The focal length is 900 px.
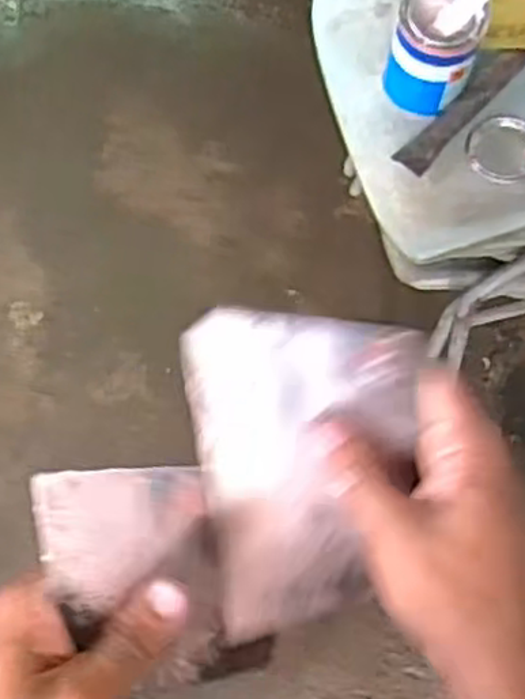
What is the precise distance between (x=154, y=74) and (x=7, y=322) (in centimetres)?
64.2

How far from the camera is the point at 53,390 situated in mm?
1597

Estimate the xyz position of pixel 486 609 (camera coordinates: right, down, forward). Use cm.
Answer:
(8.7, 10.2, 34.6)

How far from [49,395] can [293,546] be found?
4.084 ft

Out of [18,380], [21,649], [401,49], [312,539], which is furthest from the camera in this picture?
[18,380]

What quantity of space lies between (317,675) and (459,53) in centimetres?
92.5

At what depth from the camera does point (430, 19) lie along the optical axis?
1.104m

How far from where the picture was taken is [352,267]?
174.1 cm

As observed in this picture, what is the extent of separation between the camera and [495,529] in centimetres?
36.2

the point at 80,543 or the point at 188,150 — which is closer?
the point at 80,543

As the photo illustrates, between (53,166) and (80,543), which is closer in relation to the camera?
(80,543)

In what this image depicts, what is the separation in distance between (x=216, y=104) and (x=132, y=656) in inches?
66.60

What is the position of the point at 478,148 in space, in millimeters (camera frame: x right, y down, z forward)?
(269, -249, 1156)

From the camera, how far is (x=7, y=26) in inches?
79.45

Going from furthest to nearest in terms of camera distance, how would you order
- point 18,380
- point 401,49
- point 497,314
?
point 18,380
point 497,314
point 401,49

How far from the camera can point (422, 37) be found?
110.2cm

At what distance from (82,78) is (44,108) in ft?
0.340

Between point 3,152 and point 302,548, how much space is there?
5.585 feet

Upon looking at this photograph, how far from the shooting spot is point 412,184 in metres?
1.127

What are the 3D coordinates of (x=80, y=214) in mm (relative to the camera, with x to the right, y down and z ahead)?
(-378, -279, 1879)

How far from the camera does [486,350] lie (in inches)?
66.48

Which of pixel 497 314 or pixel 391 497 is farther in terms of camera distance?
pixel 497 314

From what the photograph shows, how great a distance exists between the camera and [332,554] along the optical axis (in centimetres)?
41.1
